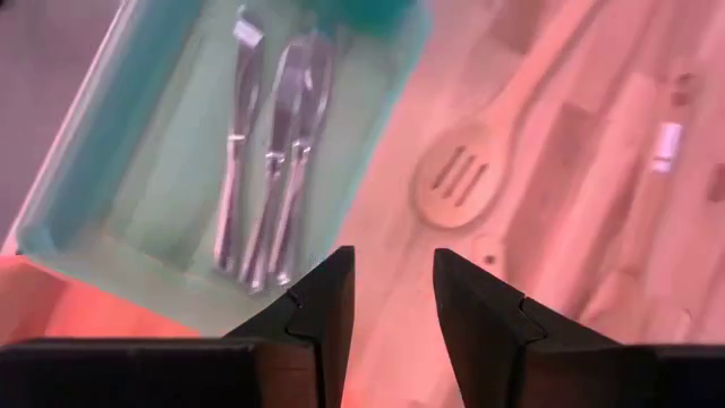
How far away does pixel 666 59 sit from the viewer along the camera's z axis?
1.018 feet

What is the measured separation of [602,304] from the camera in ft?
0.987

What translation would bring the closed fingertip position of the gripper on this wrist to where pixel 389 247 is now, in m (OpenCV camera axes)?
(0.010, 0.014, 0.191)

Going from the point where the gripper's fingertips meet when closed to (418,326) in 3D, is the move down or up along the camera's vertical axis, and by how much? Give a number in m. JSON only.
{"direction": "down", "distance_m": 0.079}

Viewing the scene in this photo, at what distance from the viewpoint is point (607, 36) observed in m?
0.309

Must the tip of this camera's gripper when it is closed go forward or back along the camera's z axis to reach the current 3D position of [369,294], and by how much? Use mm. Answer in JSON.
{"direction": "forward", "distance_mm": 190}

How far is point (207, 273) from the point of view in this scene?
11.53 inches

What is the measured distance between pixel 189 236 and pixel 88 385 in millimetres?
283

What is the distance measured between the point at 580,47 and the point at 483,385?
332mm

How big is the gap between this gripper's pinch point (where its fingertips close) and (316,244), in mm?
196

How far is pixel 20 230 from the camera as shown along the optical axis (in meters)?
0.234

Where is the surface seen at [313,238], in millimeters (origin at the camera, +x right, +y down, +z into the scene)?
(-42, 25, 298)

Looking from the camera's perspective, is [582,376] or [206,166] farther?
[206,166]

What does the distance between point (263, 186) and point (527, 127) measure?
224 millimetres

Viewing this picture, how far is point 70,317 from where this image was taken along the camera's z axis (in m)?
0.289

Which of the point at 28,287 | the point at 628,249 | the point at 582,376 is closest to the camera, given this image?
the point at 582,376

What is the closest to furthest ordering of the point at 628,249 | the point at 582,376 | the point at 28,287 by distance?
1. the point at 582,376
2. the point at 28,287
3. the point at 628,249

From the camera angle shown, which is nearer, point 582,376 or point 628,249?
point 582,376

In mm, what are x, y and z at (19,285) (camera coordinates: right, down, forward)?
(-233, 53, 245)

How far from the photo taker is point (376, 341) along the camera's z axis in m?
0.299

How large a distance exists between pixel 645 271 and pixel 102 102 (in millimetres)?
440

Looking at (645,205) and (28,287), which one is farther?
(645,205)

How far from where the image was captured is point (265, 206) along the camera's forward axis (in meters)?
0.296

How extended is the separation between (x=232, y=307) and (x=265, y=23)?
9.14 inches

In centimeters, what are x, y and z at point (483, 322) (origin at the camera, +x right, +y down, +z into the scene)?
(2.4, 2.3, 7.3)

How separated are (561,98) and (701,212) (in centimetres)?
15.4

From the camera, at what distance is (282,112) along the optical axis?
0.297 m
